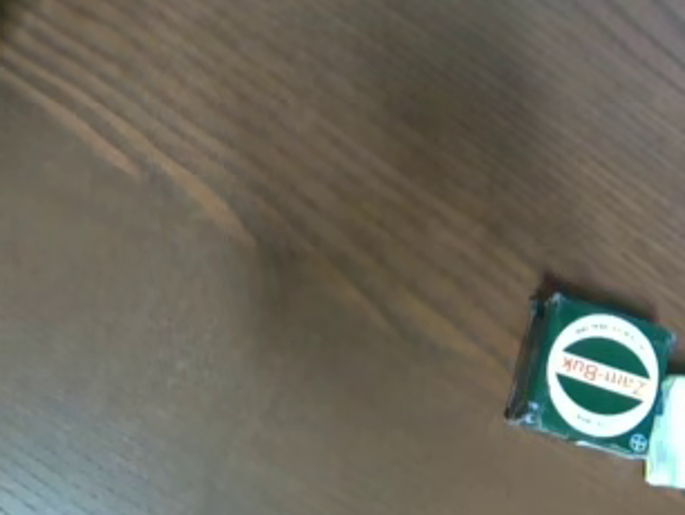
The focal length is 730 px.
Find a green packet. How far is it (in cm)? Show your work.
Position in the image: (596, 352)
Edges: (521, 356), (657, 393)
Apparent span = √((657 - 521)² + (393 - 356)²) = 141 px
Physical span ≈ 6.3 cm
Distance = focal length · physical span / apparent span = 730 · 6.3 / 141 = 32.6 cm
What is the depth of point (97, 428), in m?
0.324
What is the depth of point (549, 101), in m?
0.369
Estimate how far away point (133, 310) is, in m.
0.330
